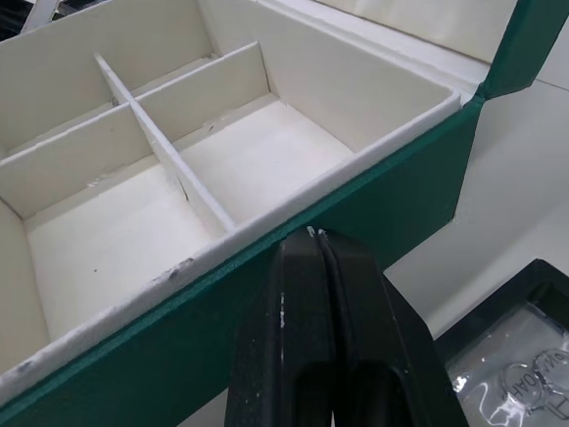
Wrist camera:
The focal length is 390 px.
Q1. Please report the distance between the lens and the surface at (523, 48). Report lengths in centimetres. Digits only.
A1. 11.1

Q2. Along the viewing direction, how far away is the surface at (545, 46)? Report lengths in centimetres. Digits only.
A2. 11.8

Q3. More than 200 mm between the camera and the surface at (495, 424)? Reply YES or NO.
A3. NO

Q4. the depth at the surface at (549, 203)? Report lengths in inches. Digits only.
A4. 6.4

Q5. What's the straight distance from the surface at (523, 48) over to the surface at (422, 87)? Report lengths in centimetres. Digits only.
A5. 3.5

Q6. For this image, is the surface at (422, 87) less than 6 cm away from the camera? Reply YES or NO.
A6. NO

